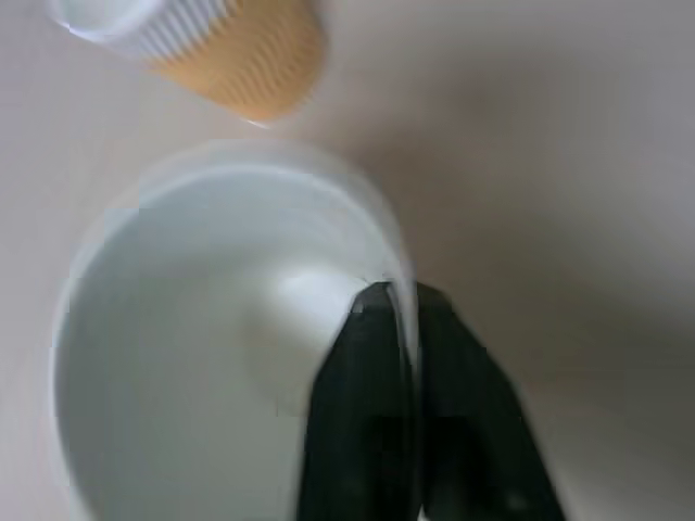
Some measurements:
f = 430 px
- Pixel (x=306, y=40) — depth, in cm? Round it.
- Roughly 18cm.
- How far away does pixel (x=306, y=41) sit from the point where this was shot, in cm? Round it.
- Roughly 18cm.
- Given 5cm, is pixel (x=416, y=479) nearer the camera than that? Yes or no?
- No.
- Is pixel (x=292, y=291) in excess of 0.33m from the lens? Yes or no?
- No.
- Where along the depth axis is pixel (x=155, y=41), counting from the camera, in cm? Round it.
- Roughly 13cm.
